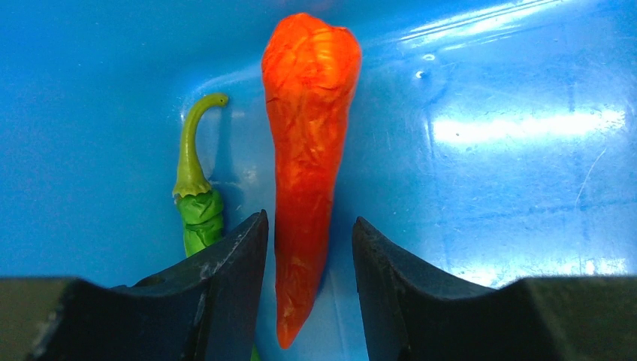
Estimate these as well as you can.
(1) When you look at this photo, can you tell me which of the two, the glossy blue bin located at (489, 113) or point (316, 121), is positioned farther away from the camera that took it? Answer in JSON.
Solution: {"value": "glossy blue bin located at (489, 113)"}
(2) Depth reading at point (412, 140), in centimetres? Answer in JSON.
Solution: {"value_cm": 14.3}
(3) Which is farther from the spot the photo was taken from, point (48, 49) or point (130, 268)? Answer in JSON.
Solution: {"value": "point (130, 268)"}
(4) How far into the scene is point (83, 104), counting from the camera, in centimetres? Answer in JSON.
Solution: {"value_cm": 12.0}
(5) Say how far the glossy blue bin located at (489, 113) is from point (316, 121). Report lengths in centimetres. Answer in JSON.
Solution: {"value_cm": 7.6}
